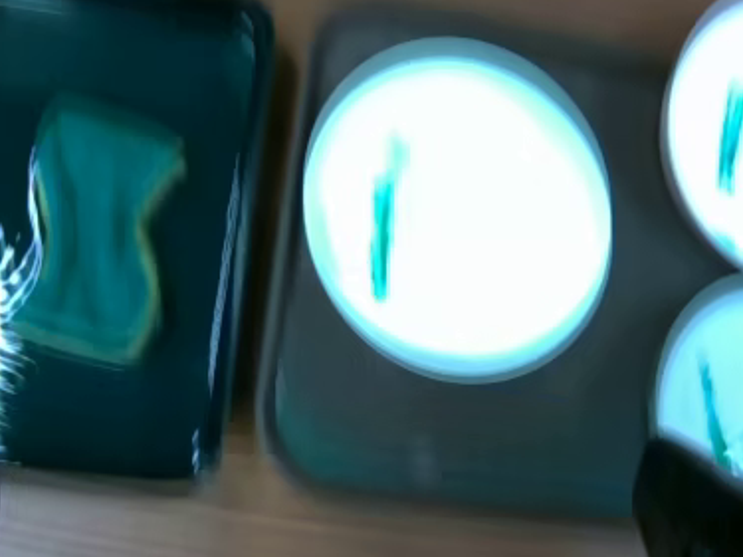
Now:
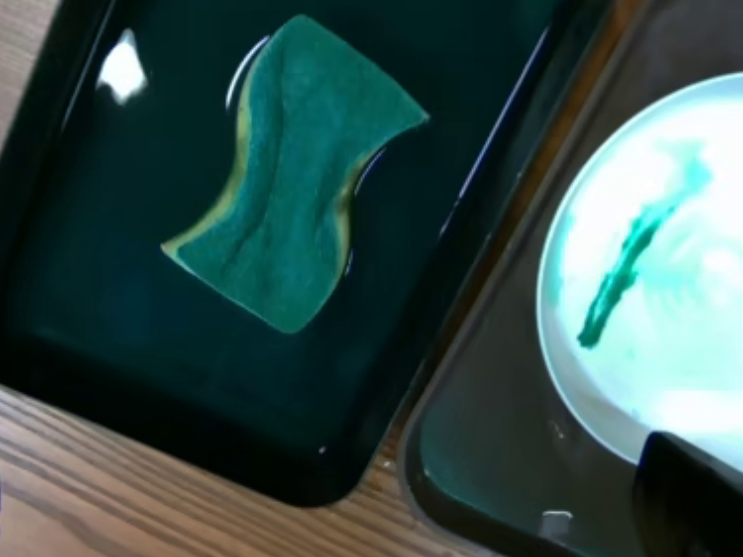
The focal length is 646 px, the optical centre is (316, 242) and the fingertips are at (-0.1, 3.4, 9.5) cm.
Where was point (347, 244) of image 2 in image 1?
[155, 276]
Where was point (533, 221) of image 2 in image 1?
[294, 219]
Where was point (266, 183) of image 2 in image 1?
[70, 241]
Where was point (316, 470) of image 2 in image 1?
[191, 457]
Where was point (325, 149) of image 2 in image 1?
[108, 204]
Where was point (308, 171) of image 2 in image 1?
[99, 224]
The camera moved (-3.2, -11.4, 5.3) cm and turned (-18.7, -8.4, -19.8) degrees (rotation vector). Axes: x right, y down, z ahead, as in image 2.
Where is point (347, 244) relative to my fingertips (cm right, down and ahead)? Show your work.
Match in image 1: (155, 276)
Lens distortion: small
With the camera's turn undone = (155, 276) rotated by (18.7, 8.4, 19.8) degrees = (281, 24)
Disparity in y = 24 - 244 = -220 px
Pixels from centre = 24 - 242 = -218 px
Depth = (focal length * move down - pixels from centre * move ahead) / disparity = (646 * (-11.4) - (-218) * 5.3) / (-220) = (-7364.4 - (-1155.4)) / (-220) = -6209 / (-220) = 28.2 cm
Right of the camera = (x - centre x) * depth / focal length = (347 - 316) * 28.2 / 646 = 1.4 cm
Down from the camera = (y - centre y) * depth / focal length = (244 - 242) * 28.2 / 646 = 0.1 cm
Offset = (right, down, depth) - fingertips = (1.4, 0.1, 28.2) - (-0.1, 3.4, 9.5) = (1.5, -3.3, 18.7) cm
If I closed now, would that point be between the fingertips? no
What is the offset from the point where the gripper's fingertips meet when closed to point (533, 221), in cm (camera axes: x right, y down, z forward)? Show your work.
Match in image 1: (294, 219)
Lens distortion: small
With the camera's turn undone = (294, 219) rotated by (18.7, 8.4, 19.8) degrees = (438, 11)
Disparity in y = 11 - 221 = -210 px
Pixels from centre = 11 - 242 = -231 px
Depth = (focal length * move down - pixels from centre * move ahead) / disparity = (646 * (-11.4) - (-231) * 5.3) / (-210) = (-7364.4 - (-1224.3)) / (-210) = -6140.1 / (-210) = 29.2 cm
Right of the camera = (x - centre x) * depth / focal length = (533 - 316) * 29.2 / 646 = 9.8 cm
Down from the camera = (y - centre y) * depth / focal length = (221 - 242) * 29.2 / 646 = -0.9 cm
Offset = (right, down, depth) - fingertips = (9.8, -0.9, 29.2) - (-0.1, 3.4, 9.5) = (9.9, -4.3, 19.7) cm
If I closed now, would that point be between the fingertips? no
